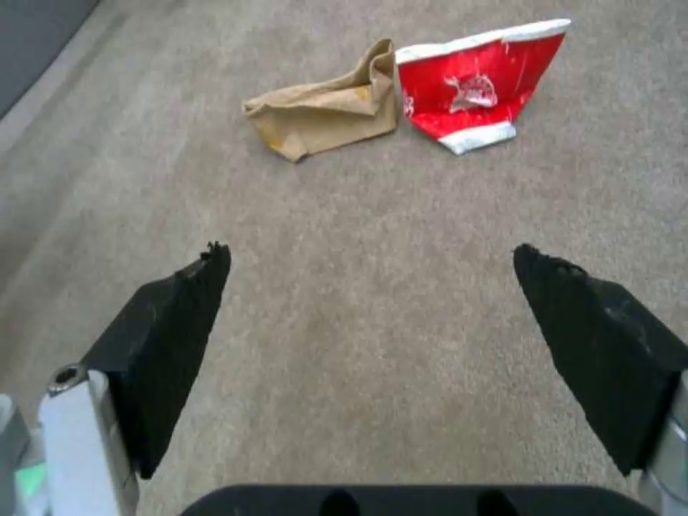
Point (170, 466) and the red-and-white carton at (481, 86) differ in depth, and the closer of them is point (170, 466).
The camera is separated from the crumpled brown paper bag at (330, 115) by 412 millimetres.
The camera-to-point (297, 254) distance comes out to 379 millimetres.
